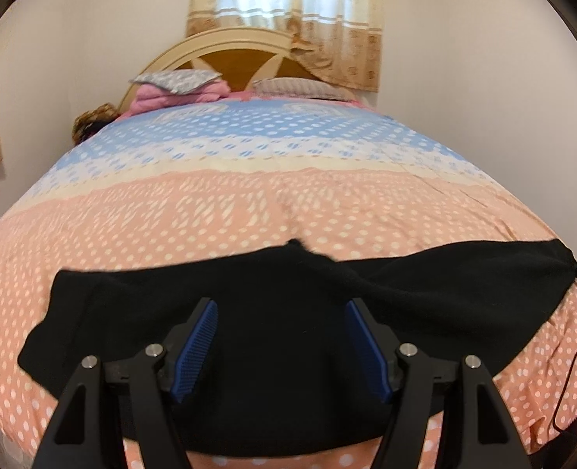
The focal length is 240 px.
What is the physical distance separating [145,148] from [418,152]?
77.5 centimetres

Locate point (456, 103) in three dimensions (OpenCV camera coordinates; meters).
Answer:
(1.268, -0.989, 1.269)

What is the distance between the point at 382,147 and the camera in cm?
60.2

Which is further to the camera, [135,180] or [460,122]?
[460,122]

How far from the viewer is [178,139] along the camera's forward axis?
54.4 cm

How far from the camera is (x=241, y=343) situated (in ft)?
0.488

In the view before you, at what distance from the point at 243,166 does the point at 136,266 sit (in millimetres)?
272

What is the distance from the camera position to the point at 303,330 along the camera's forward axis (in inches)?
6.20

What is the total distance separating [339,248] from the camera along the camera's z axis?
0.247m

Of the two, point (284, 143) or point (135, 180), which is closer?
point (135, 180)

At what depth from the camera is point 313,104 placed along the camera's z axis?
111.6 centimetres

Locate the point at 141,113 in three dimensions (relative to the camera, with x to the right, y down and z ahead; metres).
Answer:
(-0.805, -0.682, 1.026)

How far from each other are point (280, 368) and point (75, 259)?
279mm

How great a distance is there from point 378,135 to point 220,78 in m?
1.298

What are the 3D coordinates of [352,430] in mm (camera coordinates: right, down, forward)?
(37, 109, 98)

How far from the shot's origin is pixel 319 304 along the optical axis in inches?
6.84

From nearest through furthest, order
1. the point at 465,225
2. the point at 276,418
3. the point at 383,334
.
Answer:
the point at 383,334 → the point at 276,418 → the point at 465,225

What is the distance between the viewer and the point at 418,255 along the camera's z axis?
7.69 inches

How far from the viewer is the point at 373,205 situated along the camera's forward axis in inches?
12.24

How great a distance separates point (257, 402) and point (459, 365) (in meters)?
0.107

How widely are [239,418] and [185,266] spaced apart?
0.463 feet

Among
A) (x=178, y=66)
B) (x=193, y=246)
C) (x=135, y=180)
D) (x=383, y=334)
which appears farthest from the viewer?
(x=178, y=66)
